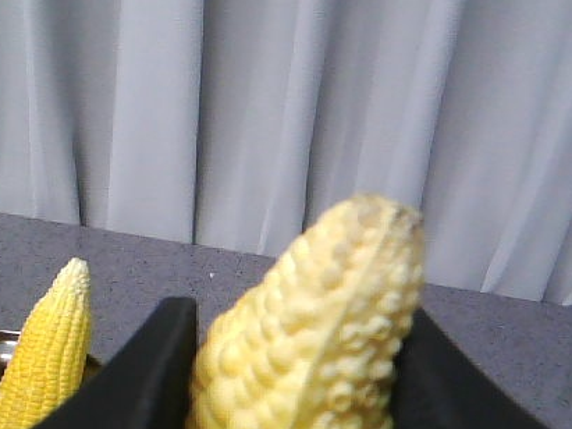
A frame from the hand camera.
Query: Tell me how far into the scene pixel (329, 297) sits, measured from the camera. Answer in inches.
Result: About 4.1in
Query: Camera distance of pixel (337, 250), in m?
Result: About 0.107m
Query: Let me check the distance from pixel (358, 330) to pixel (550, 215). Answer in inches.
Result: About 27.5in
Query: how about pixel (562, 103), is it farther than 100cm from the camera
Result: No
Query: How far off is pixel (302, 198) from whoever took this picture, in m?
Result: About 0.773m
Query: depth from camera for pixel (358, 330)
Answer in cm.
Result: About 10.5cm
